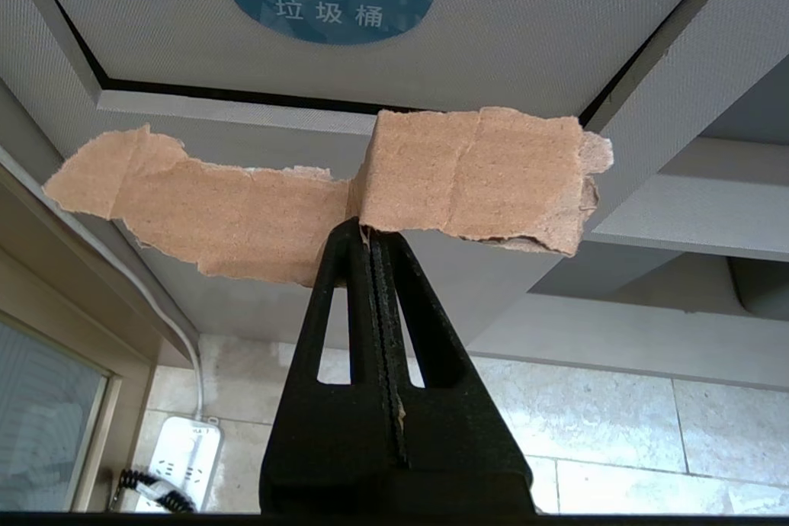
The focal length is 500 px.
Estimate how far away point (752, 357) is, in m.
0.77
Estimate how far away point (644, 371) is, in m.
0.77
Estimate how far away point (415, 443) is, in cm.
7.3
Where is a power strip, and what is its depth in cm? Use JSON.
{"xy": [187, 447], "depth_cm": 72.8}
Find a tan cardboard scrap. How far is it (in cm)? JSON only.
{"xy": [476, 176], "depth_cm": 10.0}
